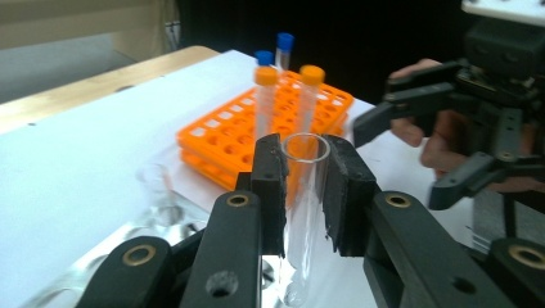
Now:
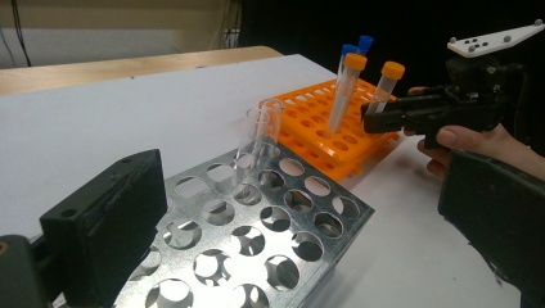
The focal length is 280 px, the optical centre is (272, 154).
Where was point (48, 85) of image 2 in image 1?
out of view
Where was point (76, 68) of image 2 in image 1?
out of view
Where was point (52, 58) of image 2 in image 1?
out of view
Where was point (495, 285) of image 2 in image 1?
hidden
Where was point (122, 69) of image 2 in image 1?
[25, 111]
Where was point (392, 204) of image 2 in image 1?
hidden
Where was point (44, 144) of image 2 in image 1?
out of view
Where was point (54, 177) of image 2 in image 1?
out of view
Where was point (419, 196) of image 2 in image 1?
hidden
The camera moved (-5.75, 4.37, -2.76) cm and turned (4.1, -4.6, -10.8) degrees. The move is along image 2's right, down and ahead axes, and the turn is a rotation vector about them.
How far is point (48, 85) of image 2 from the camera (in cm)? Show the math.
In image 1: out of view, so can't triangulate
Depth: about 36.1 cm
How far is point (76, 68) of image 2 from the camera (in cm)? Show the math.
In image 1: out of view, so can't triangulate
Depth: about 41.0 cm
